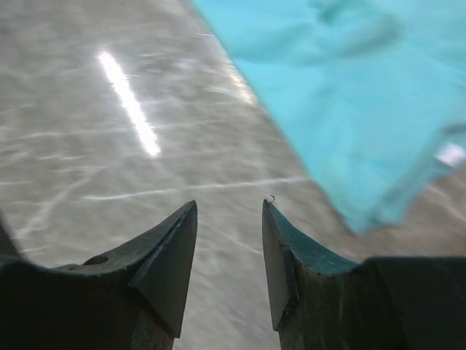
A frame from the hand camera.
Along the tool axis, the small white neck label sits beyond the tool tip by 5.3 inches.
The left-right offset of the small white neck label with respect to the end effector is 9.3 inches to the right.
